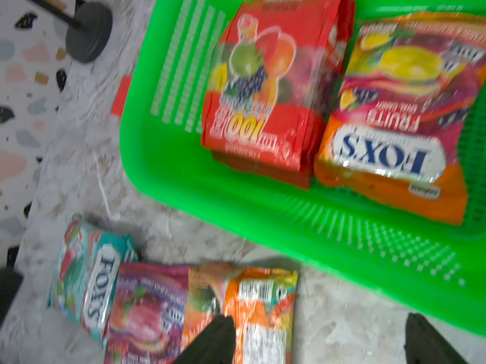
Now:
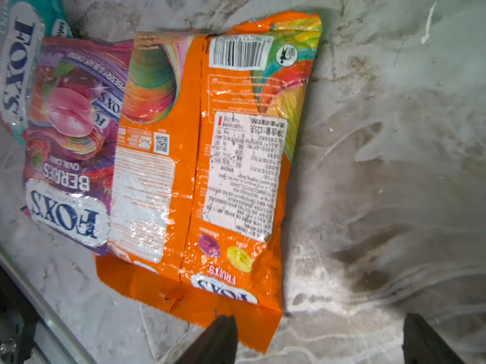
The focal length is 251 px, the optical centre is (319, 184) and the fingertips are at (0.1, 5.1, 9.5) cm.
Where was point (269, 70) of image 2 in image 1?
[273, 302]
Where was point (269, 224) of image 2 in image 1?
out of view
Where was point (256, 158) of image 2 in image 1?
[271, 353]
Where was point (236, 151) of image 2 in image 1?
[259, 349]
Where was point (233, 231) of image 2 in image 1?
out of view
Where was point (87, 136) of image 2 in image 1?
[157, 338]
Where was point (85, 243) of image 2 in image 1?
out of view
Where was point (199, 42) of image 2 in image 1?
[233, 285]
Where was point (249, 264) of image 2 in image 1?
out of view
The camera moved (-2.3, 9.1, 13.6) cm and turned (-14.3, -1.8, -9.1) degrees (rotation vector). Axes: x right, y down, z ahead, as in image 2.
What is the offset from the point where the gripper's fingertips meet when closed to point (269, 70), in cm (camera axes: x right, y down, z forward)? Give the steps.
Match in image 1: (273, 302)
Lens distortion: small, but non-square pixels can throw off triangulation
Depth by eye ≈ 12.9 cm
Right of the camera ≈ -2.6 cm
Down from the camera ≈ -5.5 cm
From the fingertips = (right, down, depth) - fingertips = (-2.6, -5.5, 12.9) - (0.1, 5.1, 9.5) = (-2.7, -10.6, 3.4) cm
Between the fingers? no
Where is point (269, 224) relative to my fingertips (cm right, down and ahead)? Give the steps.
Match in image 1: out of view, so can't triangulate
Depth by eye ≈ 12.9 cm
Right of the camera ≈ -2.6 cm
Down from the camera ≈ 1.9 cm
From the fingertips = (right, down, depth) - fingertips = (-2.6, 1.9, 12.9) - (0.1, 5.1, 9.5) = (-2.7, -3.2, 3.4) cm
Between the fingers? no
